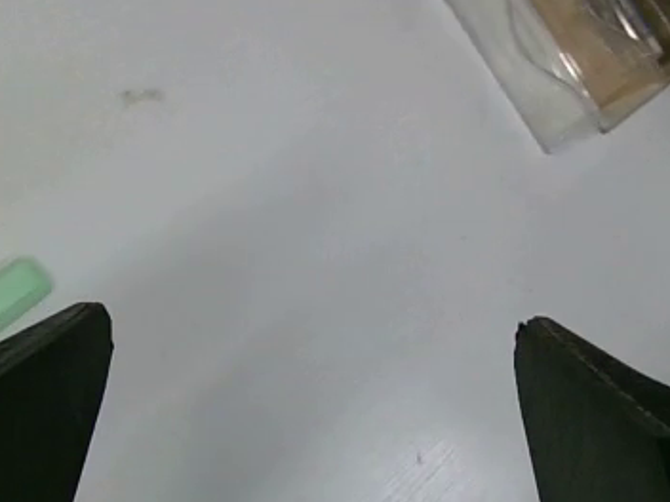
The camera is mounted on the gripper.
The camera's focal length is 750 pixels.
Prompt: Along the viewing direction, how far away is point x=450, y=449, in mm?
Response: 471 mm.

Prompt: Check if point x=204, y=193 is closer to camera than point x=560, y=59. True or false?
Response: True.

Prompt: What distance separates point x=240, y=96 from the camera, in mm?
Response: 466 mm.

